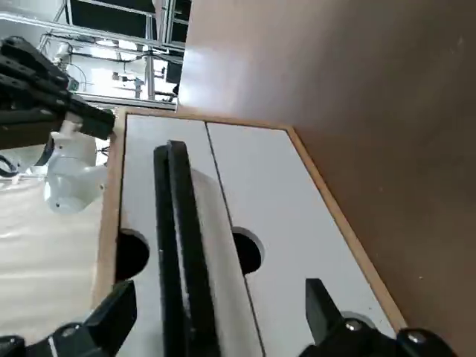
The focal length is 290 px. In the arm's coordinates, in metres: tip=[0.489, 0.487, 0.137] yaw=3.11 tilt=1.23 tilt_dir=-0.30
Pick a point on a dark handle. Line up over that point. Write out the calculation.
Dark handle: pixel (181, 245)
Spot straight below the gripper: (223, 280)
Gap right in the image ≈ -0.014 m
Gap up in the image ≈ 0.018 m
Image right, in the arm's axes = (cos(yaw), sin(yaw)) = (cos(3.11), sin(3.11)) = (-1.000, 0.032)
Image up, in the arm's axes = (-sin(yaw), cos(yaw)) = (-0.032, -1.000)
Move = gap right · image right + gap up · image up = -0.014 · (-1.000, 0.032) + 0.018 · (-0.032, -1.000) = (0.013, -0.018) m
New position = tip + move = (0.489, 0.487) + (0.013, -0.018) = (0.502, 0.469) m
Length of the move = √(0.013² + (-0.018)²) = 0.022 m
Lined up already (within 0.02 m)? 0.022 ≥ 0.02, so no
